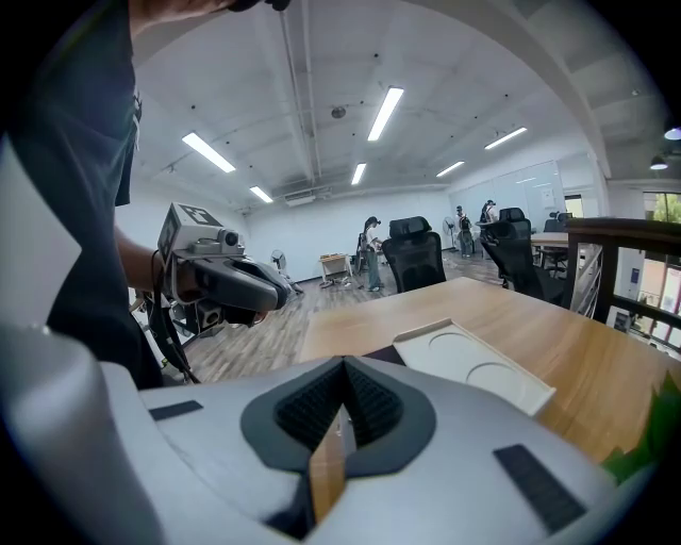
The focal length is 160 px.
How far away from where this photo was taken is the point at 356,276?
191.89 inches

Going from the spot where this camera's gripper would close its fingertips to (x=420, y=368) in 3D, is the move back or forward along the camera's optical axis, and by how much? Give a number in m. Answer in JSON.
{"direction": "forward", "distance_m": 0.112}

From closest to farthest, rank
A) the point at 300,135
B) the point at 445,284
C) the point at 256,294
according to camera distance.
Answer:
the point at 256,294 → the point at 445,284 → the point at 300,135

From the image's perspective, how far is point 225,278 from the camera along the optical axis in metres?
0.134

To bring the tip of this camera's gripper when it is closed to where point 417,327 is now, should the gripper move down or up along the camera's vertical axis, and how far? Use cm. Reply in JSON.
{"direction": "down", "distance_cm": 9.9}

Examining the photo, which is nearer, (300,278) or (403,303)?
(403,303)

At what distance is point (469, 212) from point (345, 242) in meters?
4.490

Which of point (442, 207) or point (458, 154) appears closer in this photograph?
point (458, 154)

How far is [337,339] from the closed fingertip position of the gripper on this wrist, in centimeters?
40.3

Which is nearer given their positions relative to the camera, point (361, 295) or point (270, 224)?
point (361, 295)

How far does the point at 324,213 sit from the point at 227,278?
514.3 cm

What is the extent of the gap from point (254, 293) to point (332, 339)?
15.77 inches

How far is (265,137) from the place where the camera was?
87.82 inches

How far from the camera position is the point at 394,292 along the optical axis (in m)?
3.090

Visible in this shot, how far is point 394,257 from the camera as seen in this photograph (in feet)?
4.215

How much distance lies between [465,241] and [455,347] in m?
5.472

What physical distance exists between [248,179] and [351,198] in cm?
307.6

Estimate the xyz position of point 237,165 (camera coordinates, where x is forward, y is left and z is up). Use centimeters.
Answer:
(266.3, 221.7, 237.4)

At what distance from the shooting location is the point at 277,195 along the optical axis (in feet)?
13.900

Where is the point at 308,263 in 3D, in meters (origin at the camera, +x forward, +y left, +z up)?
(4.952, 1.057, 0.412)

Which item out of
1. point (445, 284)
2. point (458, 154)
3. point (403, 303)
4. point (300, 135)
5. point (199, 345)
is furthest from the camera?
point (458, 154)

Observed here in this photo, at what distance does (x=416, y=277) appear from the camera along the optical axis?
125.4cm

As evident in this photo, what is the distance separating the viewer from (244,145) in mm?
2206

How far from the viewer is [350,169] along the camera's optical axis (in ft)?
14.305

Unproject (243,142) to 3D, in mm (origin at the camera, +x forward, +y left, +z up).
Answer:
(2115, 1780, 2432)

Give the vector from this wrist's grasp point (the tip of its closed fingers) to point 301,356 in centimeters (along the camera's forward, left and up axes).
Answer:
(32.3, 10.9, -17.7)

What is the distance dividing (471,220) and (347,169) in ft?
14.751
